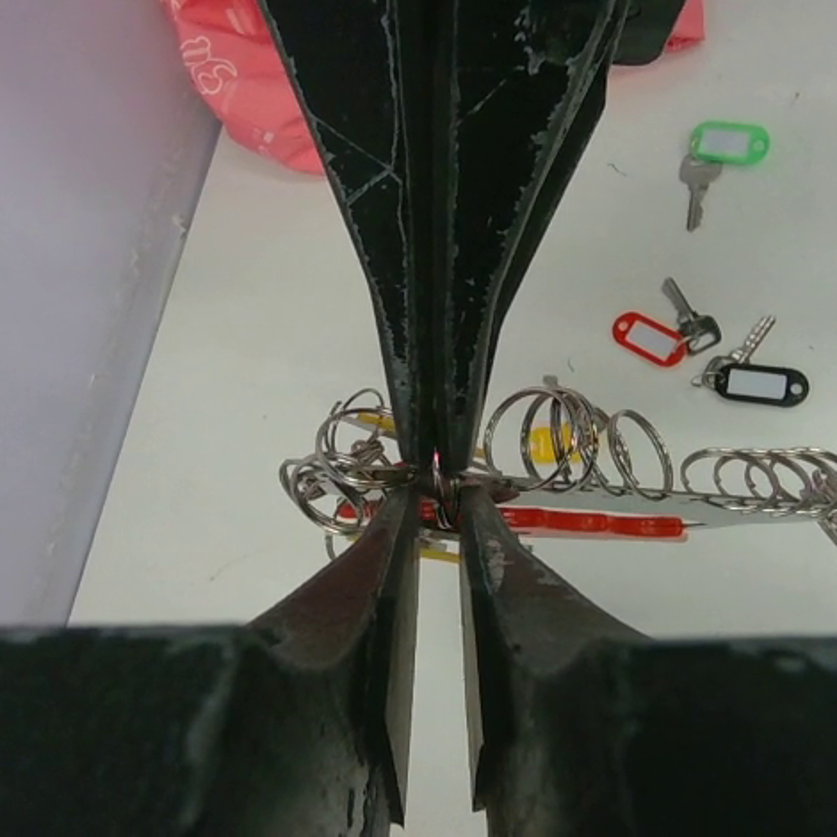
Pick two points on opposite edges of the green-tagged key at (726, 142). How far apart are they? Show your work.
Real size ≈ 4.5 cm
Edge pixels: (692, 139), (768, 146)
Size in the image = √((768 − 692)² + (146 − 139)²) = 76 px
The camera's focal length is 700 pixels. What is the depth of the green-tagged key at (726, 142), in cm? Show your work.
Depth = focal length × real size ÷ size in the image = 700 × 4.5 ÷ 76 = 41.4 cm
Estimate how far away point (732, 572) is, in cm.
37.5
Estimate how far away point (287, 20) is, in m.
0.08
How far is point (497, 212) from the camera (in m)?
0.09
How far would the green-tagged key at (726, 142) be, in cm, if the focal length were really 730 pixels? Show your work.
Depth = focal length × real size ÷ size in the image = 730 × 4.5 ÷ 76 = 43.2 cm
